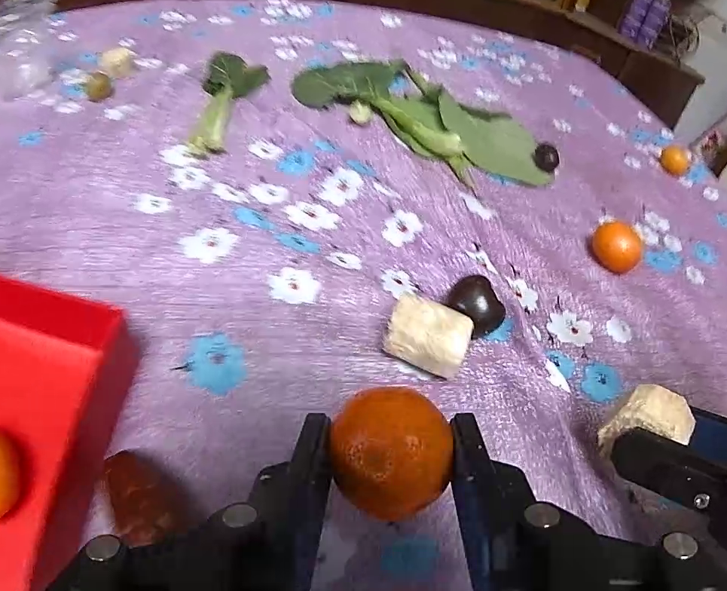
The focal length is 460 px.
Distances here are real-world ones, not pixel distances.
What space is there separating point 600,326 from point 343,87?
10.24 inches

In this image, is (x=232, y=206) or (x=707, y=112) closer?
(x=232, y=206)

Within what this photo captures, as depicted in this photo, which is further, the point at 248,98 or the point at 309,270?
the point at 248,98

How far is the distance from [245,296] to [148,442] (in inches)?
3.10

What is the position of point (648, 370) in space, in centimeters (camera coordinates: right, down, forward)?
(15.5, 4.1, 21.7)

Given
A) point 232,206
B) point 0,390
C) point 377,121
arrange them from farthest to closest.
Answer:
point 377,121, point 232,206, point 0,390

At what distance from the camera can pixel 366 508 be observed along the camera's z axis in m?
0.10

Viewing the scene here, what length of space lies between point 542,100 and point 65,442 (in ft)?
1.67

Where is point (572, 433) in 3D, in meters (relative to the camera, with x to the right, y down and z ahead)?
(0.092, 0.061, 0.184)

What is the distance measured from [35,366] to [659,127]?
66.0 cm

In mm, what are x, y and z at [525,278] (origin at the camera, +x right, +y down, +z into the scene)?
(89, -10, 243)

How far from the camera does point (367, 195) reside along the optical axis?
10.28 inches

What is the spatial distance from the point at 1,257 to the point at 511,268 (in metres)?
0.28

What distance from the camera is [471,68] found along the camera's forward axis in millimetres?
463

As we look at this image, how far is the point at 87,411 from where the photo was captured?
0.416 feet

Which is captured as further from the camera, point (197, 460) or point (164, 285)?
point (164, 285)

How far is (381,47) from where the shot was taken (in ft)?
1.48

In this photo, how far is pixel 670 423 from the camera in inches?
5.12

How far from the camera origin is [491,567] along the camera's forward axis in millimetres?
68

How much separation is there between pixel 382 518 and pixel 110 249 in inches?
7.24

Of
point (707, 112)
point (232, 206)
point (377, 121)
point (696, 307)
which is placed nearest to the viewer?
point (232, 206)

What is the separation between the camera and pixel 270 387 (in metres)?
0.18

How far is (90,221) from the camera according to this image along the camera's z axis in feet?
0.71
